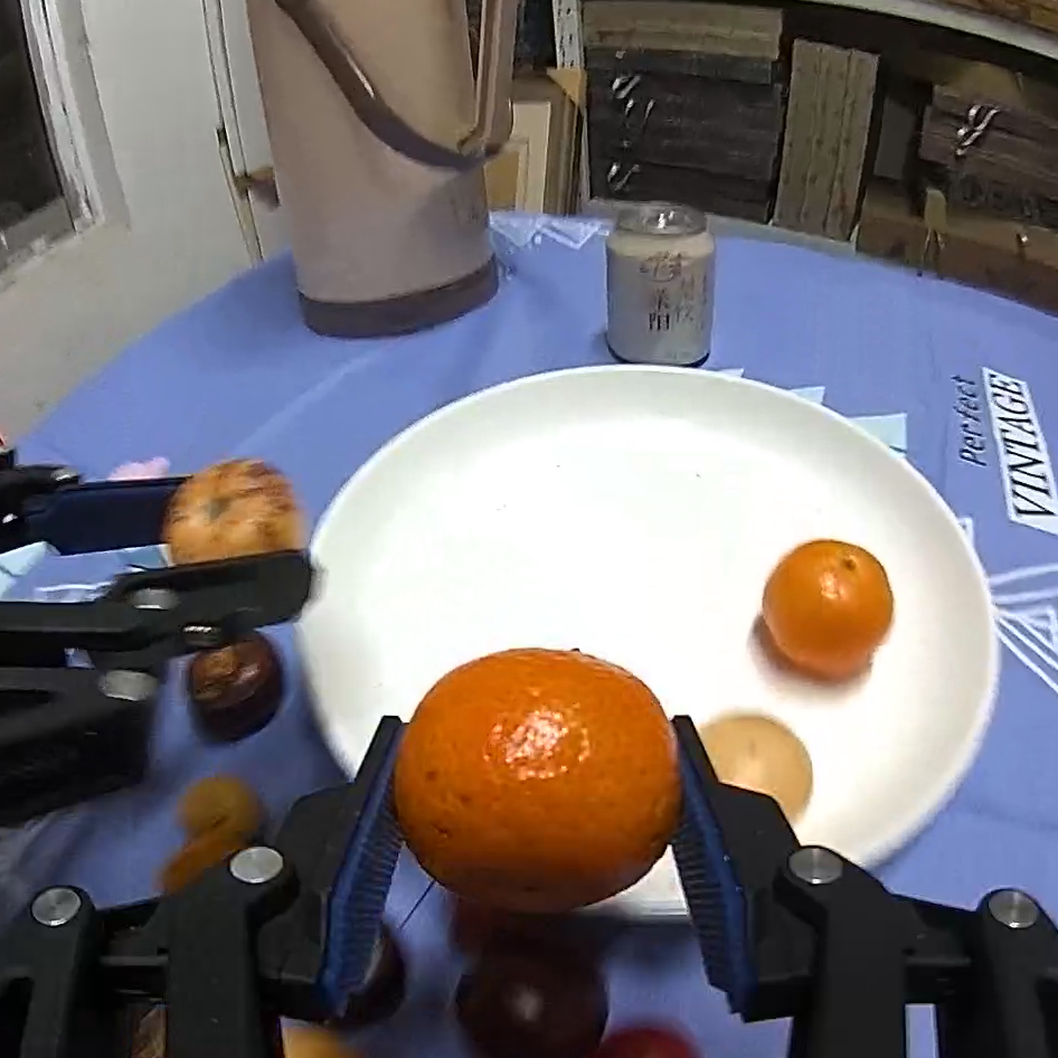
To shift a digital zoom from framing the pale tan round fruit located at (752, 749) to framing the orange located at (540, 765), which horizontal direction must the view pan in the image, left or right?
left
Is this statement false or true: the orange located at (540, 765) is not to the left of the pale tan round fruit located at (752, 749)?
false
